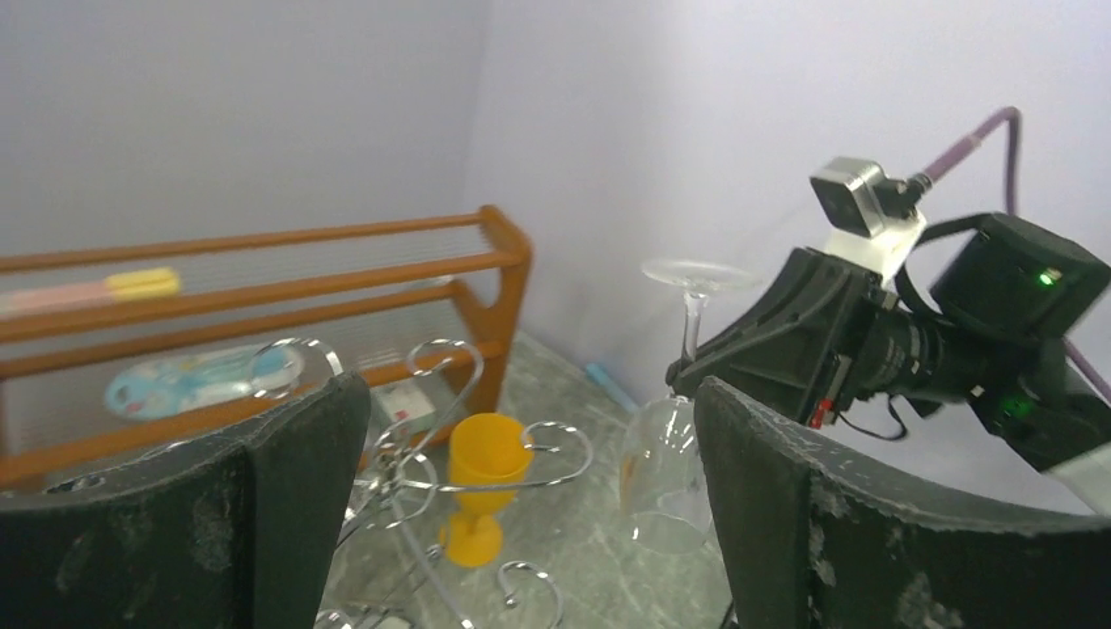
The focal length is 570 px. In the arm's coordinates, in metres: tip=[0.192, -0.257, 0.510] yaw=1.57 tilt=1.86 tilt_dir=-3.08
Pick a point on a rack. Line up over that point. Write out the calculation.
Rack: at (345, 285)
Spot straight below the gripper: below the image
Offset right in the image ≈ -0.142 m
Offset up in the image ≈ 0.326 m
Image right, in the arm's axes = (cos(yaw), sin(yaw)) = (cos(1.57), sin(1.57)) = (0.001, 1.000)
Image up, in the arm's axes = (-sin(yaw), cos(yaw)) = (-1.000, 0.001)
Move = offset right × image right + offset up × image up = -0.142 × (0.001, 1.000) + 0.326 × (-1.000, 0.001) = (-0.326, -0.142) m
Goal = tip + move = (0.192, -0.257) + (-0.326, -0.142) = (-0.134, -0.399) m
Length of the move = √((-0.326)² + (-0.142)²) = 0.356 m
Lined up before moving (within 0.02 m)? 0.356 ≥ 0.02, so no
